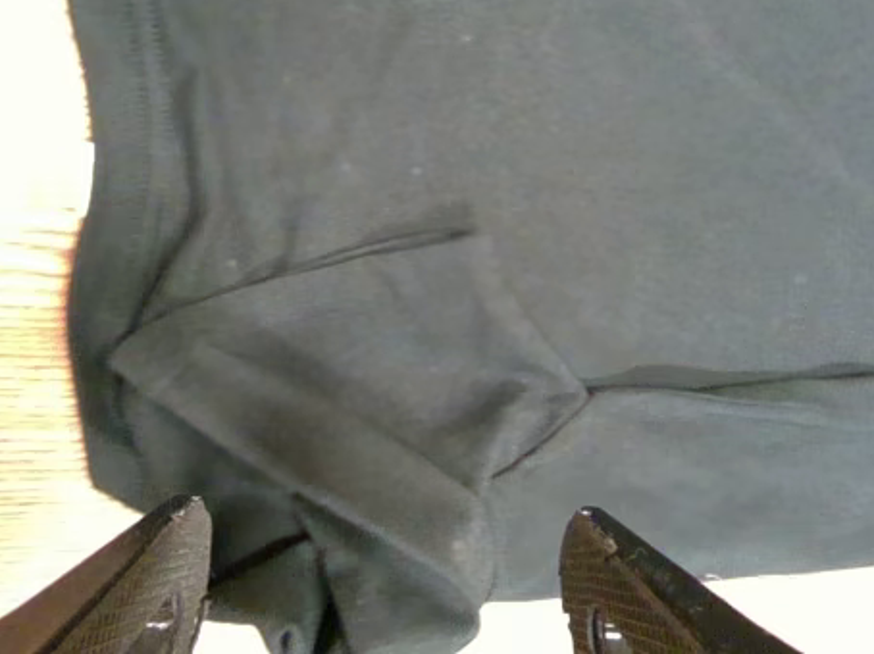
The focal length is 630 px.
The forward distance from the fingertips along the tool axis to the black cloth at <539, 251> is 18 cm.
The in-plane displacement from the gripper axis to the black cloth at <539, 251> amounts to 6 cm to the right and 2 cm down.
